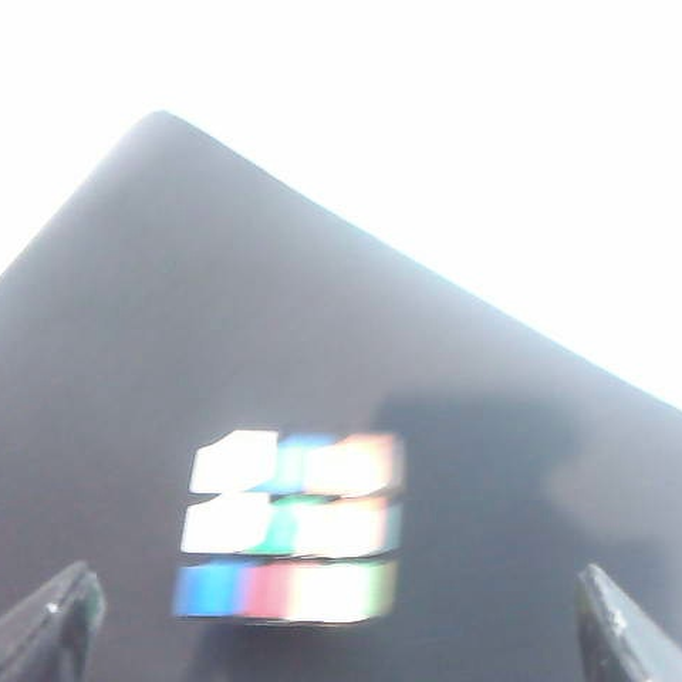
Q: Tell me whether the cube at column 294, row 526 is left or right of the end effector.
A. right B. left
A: B. left
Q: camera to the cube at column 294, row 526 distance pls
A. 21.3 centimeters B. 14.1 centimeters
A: A. 21.3 centimeters
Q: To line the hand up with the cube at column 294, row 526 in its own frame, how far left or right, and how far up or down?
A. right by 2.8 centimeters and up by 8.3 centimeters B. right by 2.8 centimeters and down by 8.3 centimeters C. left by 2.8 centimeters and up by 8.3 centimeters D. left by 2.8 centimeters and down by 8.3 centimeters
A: D. left by 2.8 centimeters and down by 8.3 centimeters
